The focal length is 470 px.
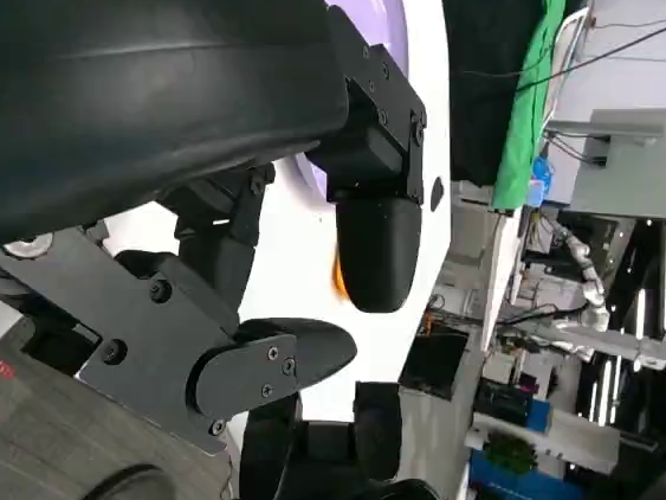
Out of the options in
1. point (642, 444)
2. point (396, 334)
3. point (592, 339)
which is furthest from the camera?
point (642, 444)

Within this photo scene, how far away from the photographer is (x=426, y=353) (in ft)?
8.113

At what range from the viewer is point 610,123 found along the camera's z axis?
1444 mm

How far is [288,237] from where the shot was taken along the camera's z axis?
0.355 meters

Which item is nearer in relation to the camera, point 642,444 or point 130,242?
point 130,242

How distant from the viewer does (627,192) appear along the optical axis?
1290 millimetres

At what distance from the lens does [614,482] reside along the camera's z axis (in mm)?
4337

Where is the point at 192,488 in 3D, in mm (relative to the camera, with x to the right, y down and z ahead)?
(-416, 709, 1387)

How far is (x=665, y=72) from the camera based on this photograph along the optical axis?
6.072 ft

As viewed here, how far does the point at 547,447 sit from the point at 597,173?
4081 mm

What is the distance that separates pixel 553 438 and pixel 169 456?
441.2cm

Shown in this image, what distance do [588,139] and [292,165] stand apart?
1.449m

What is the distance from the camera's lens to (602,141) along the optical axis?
144.6cm

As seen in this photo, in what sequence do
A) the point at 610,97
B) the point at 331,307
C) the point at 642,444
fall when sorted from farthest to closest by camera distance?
the point at 642,444 → the point at 610,97 → the point at 331,307

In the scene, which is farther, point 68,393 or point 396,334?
point 68,393

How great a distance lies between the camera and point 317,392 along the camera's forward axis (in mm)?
462

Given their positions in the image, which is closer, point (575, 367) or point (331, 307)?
point (331, 307)

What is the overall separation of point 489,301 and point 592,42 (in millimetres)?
1299

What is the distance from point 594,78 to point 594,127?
29.56 inches

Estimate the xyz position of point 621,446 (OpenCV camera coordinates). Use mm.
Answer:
(2792, 1906, 4320)

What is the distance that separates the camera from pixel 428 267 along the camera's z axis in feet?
2.545

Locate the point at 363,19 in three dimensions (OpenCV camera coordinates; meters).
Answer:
(0.025, -0.187, 0.376)

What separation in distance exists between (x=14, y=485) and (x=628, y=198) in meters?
1.604
